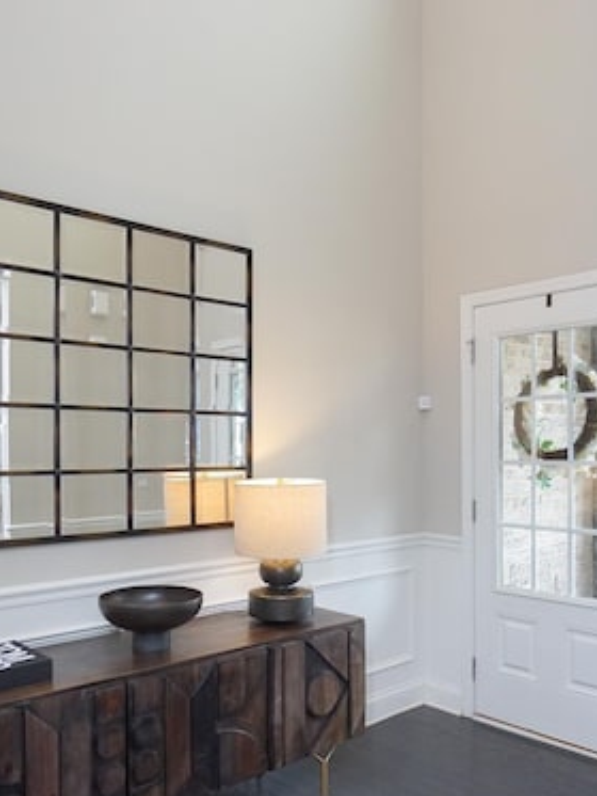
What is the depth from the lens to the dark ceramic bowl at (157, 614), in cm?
244.9
